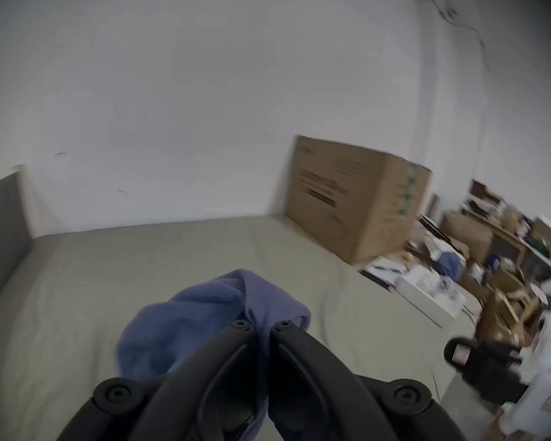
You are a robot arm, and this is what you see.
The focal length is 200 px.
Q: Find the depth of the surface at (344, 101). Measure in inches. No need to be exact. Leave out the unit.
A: 45
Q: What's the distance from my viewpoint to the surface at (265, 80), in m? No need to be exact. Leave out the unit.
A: 0.89
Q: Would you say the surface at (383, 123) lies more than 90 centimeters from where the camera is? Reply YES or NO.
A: YES.
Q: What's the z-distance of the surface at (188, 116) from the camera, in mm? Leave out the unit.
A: 807
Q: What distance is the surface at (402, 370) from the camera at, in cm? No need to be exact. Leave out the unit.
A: 38
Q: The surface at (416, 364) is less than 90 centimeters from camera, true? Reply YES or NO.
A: YES.
